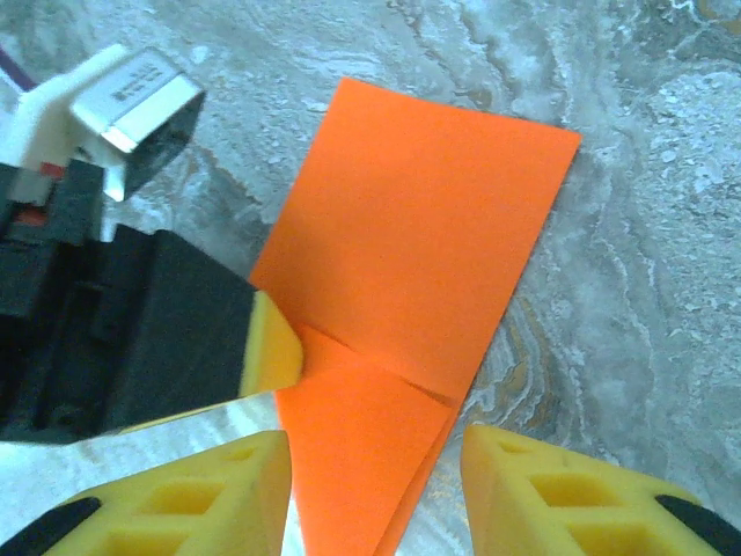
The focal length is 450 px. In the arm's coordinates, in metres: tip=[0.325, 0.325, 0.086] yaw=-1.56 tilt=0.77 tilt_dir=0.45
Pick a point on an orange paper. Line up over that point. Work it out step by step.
Orange paper: at (402, 238)
Spot straight below the gripper: (450, 425)
Gap right in the picture ≈ -0.014 m
Gap up in the picture ≈ 0.067 m
Picture right, in the arm's axes = (cos(yaw), sin(yaw)) = (cos(-1.56), sin(-1.56)) = (0.011, -1.000)
Picture up, in the arm's axes = (-sin(yaw), cos(yaw)) = (1.000, 0.011)
Move = gap right × picture right + gap up × picture up = -0.014 × (0.011, -1.000) + 0.067 × (1.000, 0.011) = (0.067, 0.015) m
Target = tip + move = (0.325, 0.325) + (0.067, 0.015) = (0.392, 0.340) m
Distance to move = √(0.067² + 0.015²) = 0.069 m
Lined up before moving (within 0.02 m)? 0.069 ≥ 0.02, so no
